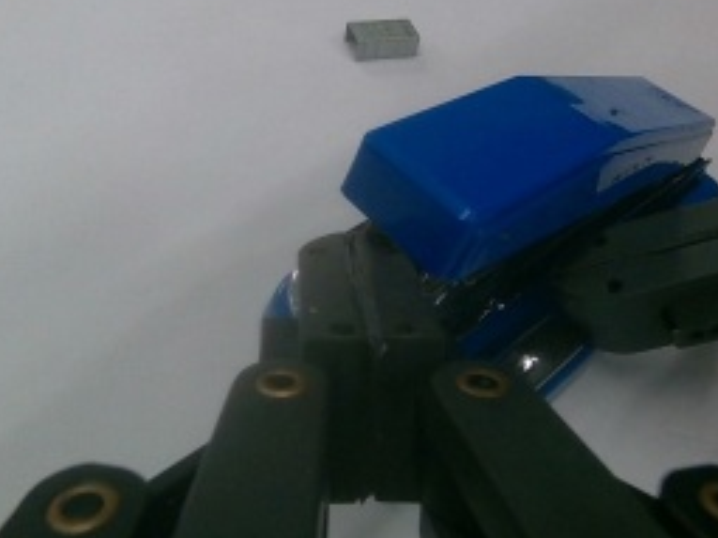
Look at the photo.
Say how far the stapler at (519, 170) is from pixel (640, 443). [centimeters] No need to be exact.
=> approximately 8 centimeters
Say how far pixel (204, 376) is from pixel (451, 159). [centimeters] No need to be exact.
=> approximately 7 centimeters
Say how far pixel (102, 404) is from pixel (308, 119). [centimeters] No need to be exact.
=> approximately 11 centimeters
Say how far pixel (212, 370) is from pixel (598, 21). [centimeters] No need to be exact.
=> approximately 21 centimeters
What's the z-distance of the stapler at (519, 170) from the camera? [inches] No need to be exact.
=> approximately 4 inches
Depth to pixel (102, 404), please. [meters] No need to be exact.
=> approximately 0.12 meters
